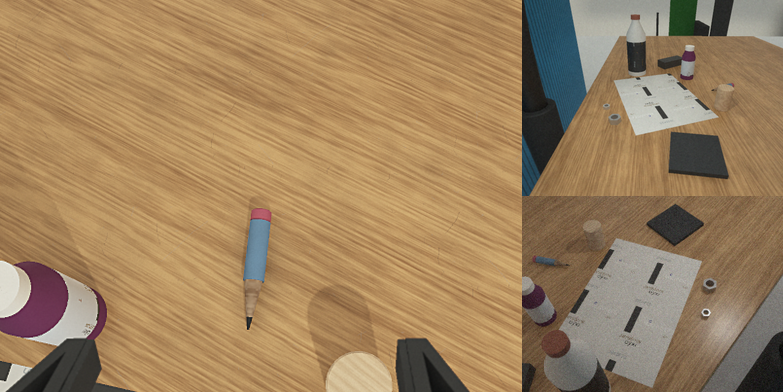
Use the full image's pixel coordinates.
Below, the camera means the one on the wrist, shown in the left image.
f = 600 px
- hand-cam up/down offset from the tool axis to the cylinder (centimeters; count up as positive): -17.4
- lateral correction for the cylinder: right
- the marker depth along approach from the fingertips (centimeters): 26.2
